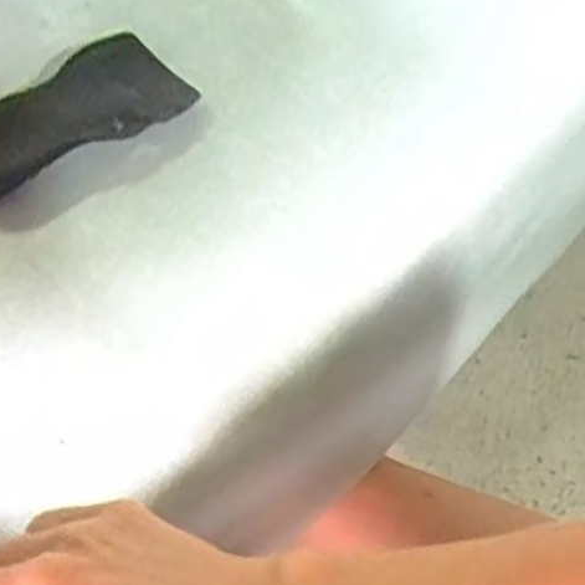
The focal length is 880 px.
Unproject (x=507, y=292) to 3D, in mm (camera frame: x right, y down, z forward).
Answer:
(133, 0, 537)

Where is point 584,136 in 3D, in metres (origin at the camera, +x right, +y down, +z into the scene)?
(0.160, -0.086, 0.481)

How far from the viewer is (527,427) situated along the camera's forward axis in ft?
4.02

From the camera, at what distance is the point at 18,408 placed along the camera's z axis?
375 mm

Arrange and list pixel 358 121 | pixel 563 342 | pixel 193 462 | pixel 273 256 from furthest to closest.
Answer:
pixel 563 342 → pixel 358 121 → pixel 273 256 → pixel 193 462

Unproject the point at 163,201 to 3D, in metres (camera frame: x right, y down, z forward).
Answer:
(-0.061, -0.042, 0.431)

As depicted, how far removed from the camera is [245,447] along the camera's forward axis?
0.38m

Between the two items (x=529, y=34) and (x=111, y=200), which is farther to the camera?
(x=529, y=34)

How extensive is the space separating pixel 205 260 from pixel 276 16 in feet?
0.52

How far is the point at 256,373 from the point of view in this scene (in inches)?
14.91

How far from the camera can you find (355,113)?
45.9cm

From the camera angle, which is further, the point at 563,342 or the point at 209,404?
the point at 563,342

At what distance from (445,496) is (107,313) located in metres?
0.26

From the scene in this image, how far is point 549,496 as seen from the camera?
1169 mm

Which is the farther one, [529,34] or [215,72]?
[529,34]

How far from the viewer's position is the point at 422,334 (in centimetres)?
45.6

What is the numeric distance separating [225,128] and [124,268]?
9.3 centimetres

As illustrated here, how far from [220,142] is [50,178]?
0.08m

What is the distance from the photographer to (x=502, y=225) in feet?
1.49

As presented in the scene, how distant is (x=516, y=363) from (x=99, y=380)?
3.214 feet

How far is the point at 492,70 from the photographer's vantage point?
525 mm

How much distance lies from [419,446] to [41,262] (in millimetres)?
864

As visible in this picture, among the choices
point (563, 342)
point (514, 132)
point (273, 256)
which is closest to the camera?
point (273, 256)
